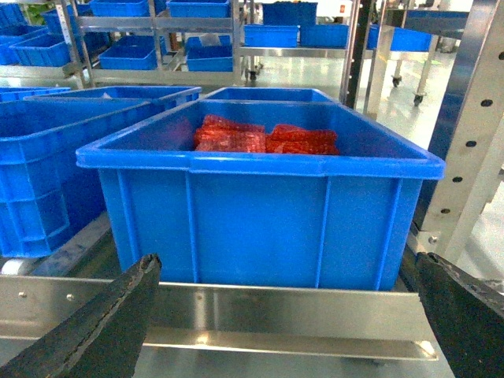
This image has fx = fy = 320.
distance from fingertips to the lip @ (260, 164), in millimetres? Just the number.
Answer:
199
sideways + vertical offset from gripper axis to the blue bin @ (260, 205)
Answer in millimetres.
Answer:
9 left, 98 down
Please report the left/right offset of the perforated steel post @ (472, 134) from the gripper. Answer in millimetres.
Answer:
250 right
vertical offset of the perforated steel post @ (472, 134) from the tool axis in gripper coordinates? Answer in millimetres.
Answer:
57 down
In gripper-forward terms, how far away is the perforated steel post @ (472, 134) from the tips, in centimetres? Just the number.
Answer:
29.9
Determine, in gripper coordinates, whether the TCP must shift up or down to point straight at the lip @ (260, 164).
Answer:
down
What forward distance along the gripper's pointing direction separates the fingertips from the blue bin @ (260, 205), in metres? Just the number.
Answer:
0.196
